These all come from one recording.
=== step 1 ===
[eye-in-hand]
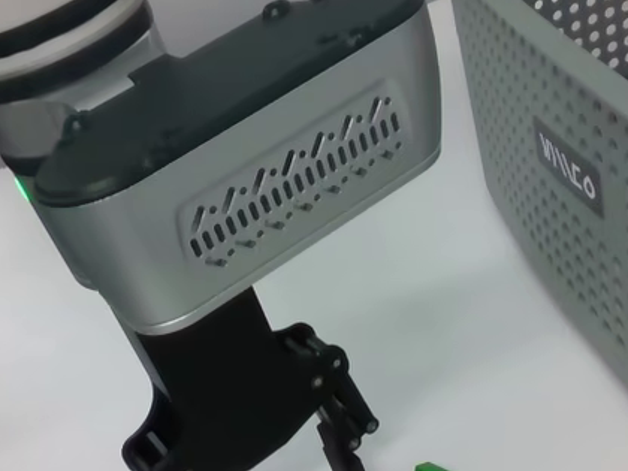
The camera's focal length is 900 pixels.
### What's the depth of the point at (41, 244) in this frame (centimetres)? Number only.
61.1

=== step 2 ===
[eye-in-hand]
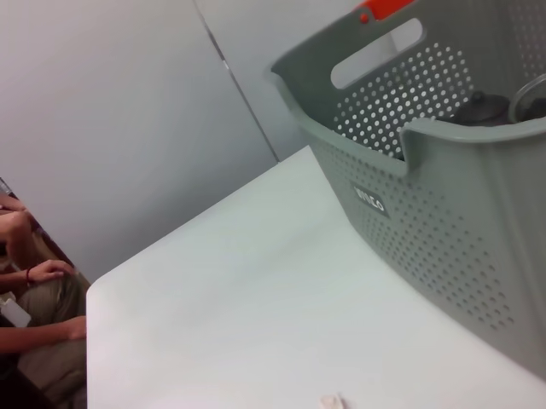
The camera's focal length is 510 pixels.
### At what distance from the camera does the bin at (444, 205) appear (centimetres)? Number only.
28.3

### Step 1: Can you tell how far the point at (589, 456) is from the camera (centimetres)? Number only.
37.1

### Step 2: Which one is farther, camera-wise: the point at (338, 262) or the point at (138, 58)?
point at (138, 58)

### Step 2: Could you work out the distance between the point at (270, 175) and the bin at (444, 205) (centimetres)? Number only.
50.4

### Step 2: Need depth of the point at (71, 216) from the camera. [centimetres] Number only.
86.7

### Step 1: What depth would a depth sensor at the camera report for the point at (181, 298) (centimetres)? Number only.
23.5

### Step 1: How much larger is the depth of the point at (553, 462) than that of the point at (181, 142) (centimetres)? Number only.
15.4

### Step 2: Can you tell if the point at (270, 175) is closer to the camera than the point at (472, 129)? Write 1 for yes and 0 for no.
0

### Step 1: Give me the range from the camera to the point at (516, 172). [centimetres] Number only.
42.1

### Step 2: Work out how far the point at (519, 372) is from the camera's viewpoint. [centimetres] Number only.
33.7

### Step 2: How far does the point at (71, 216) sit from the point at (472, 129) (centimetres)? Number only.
77.6

